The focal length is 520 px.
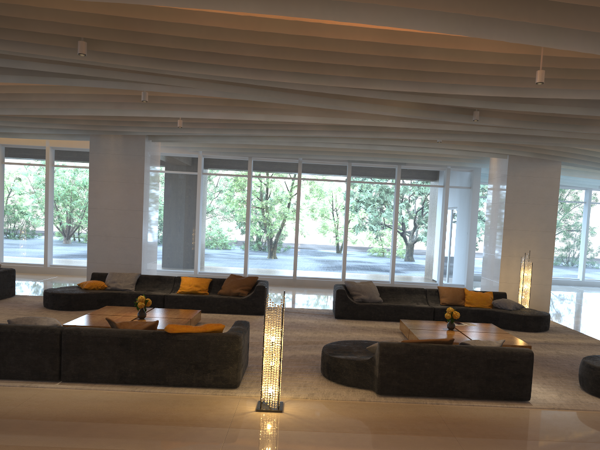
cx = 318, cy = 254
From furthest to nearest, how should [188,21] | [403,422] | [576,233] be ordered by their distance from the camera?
[576,233], [188,21], [403,422]

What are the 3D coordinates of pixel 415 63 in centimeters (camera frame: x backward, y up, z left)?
(-607, 224, -114)

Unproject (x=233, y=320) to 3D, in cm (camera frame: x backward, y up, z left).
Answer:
(-924, -116, 150)

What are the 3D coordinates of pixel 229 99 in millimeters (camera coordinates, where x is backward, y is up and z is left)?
(-8563, 2556, 1460)

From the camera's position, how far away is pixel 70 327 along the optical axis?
5504 mm

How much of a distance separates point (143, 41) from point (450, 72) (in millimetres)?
3488

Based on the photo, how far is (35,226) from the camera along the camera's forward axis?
14.5 m

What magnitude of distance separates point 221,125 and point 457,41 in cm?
571

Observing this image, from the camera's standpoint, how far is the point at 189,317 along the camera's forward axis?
26.9 feet

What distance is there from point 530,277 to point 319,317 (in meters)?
4.72

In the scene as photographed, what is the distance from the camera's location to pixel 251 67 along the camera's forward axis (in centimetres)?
604

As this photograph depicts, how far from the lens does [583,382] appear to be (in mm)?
6079

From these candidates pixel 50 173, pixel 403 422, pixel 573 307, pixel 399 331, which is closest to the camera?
pixel 403 422

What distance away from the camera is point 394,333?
8.80 m

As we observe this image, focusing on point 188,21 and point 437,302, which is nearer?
point 188,21

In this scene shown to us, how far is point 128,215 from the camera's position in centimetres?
1191

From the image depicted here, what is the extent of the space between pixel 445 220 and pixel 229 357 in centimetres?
1031

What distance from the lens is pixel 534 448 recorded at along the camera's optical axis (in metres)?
4.46

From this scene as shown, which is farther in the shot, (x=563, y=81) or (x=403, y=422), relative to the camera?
(x=563, y=81)

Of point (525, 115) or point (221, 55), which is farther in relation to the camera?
point (525, 115)

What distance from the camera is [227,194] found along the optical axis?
14566mm

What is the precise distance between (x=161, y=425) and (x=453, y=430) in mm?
2617

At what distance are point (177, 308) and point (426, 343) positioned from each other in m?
5.58
